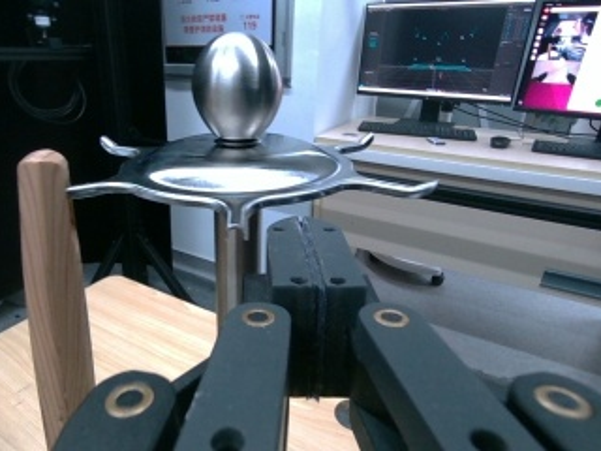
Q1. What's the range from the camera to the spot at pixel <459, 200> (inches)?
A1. 41.3 in.

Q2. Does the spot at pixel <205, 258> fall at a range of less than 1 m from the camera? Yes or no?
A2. No.

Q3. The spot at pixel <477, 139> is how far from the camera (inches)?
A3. 59.2 in.

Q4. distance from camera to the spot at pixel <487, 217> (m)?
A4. 1.362 m.

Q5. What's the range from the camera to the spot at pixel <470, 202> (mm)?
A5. 1039 mm.

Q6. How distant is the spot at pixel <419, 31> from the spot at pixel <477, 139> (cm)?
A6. 49.3 cm.

